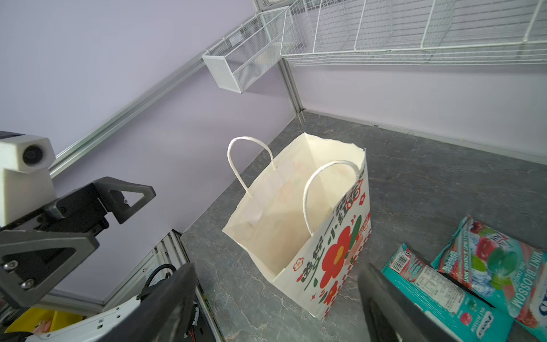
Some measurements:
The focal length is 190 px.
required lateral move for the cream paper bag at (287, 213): right
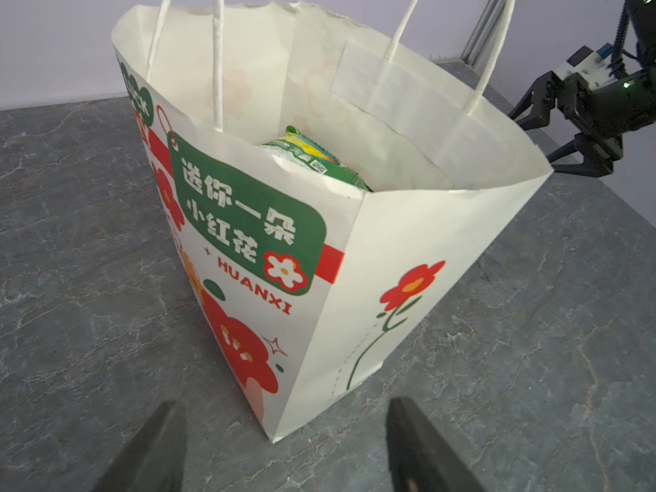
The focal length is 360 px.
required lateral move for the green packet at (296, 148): right
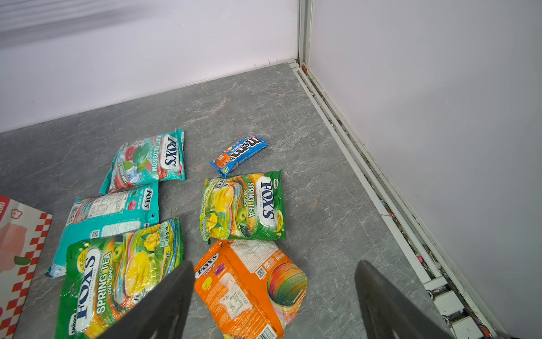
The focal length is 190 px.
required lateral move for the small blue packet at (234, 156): left
